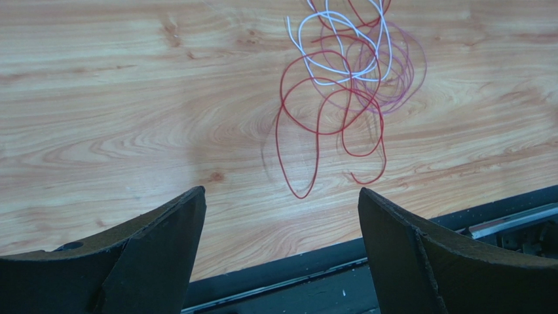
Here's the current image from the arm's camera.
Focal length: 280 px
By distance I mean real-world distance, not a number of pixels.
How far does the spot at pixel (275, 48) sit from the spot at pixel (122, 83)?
My estimate is 17.8 cm.
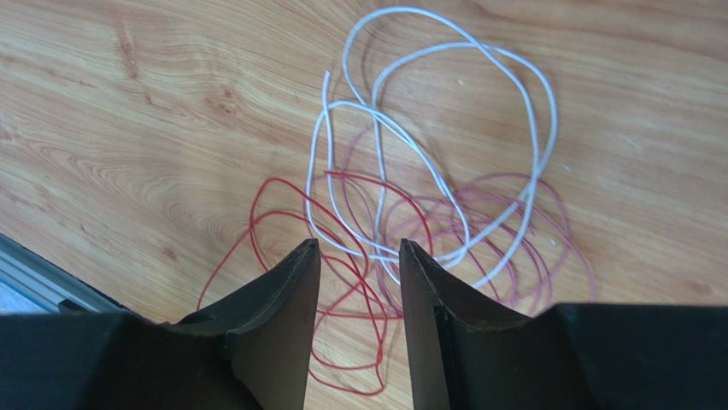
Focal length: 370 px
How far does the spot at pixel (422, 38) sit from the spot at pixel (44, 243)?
My estimate is 50.8 cm.
